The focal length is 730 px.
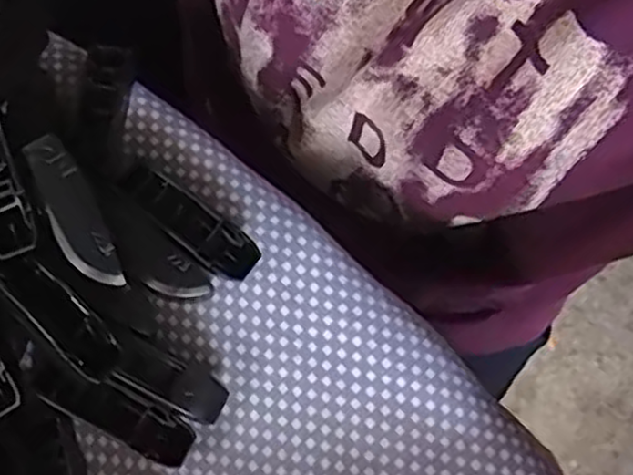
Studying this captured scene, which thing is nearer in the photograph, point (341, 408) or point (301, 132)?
point (341, 408)

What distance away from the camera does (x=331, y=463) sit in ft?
0.80

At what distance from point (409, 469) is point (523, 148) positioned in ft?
0.36

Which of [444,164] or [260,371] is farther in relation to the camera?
[444,164]

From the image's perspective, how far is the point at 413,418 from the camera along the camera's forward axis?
25.2cm

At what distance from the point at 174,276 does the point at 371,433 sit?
0.08 meters

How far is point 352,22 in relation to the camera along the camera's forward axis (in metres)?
0.28

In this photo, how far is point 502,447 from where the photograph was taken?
0.841ft

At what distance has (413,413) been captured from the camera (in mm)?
253

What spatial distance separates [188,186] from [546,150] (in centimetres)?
11.8

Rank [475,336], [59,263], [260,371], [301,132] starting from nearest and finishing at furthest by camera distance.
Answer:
[59,263], [260,371], [301,132], [475,336]

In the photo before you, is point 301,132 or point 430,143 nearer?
point 430,143

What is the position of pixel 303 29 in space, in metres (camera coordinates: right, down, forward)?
(-0.006, -0.082, 0.294)

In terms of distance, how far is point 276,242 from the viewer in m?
0.26

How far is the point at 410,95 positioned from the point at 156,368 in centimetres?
13.4

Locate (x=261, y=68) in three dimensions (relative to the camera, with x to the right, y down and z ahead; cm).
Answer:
(-2.5, -7.4, 32.4)

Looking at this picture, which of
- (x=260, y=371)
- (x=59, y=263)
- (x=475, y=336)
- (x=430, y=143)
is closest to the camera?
(x=59, y=263)

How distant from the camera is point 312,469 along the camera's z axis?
243 millimetres

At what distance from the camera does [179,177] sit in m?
0.26

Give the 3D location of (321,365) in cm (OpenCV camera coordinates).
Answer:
(0.1, 4.4, 25.2)

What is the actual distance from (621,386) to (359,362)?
96.6 centimetres

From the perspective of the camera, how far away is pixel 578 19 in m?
0.21

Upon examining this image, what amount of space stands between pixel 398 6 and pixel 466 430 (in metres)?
0.15
